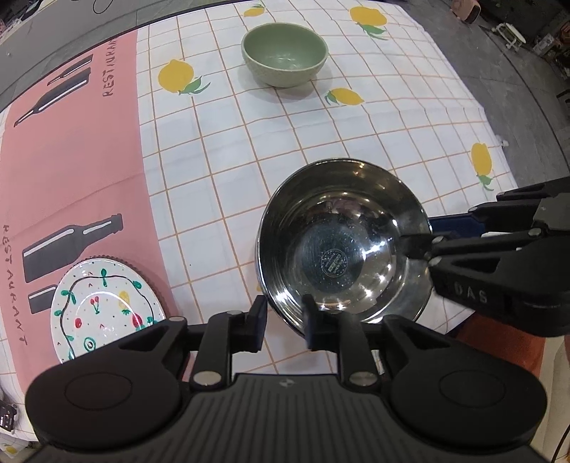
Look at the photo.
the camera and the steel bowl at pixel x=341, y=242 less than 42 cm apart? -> yes
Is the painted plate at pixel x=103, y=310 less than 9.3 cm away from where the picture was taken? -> no
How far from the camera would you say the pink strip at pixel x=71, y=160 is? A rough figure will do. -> 24 cm
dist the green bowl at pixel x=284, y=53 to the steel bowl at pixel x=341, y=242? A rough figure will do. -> 26 cm
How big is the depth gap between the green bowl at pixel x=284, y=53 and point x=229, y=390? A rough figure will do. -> 23 cm
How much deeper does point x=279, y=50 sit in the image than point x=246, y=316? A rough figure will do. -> 17 cm
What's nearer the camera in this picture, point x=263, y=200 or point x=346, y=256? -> point x=346, y=256
